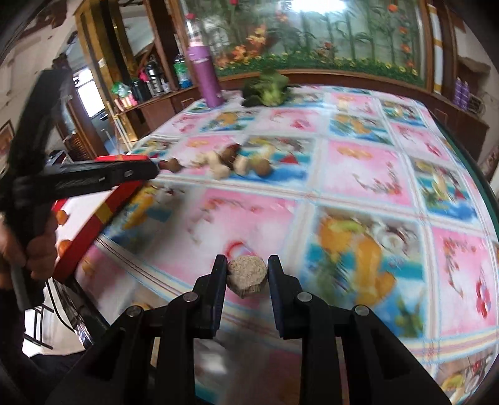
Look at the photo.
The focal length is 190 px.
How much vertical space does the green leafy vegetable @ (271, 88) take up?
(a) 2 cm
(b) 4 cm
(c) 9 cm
(c)

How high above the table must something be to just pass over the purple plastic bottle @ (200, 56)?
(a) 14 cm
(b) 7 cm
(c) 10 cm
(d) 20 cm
(d)

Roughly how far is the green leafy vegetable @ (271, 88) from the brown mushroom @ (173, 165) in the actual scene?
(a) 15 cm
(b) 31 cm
(b)

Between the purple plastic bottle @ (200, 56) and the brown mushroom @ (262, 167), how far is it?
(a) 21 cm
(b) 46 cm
(b)

